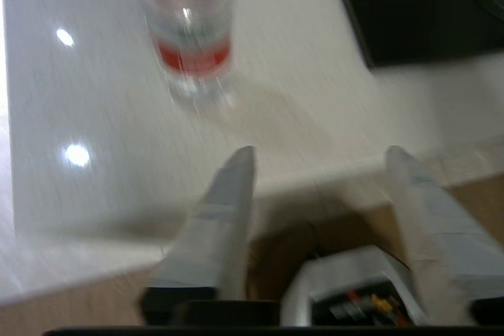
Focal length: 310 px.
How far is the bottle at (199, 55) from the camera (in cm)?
25.5
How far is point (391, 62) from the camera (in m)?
0.39
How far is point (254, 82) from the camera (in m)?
0.35
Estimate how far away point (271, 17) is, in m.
0.38
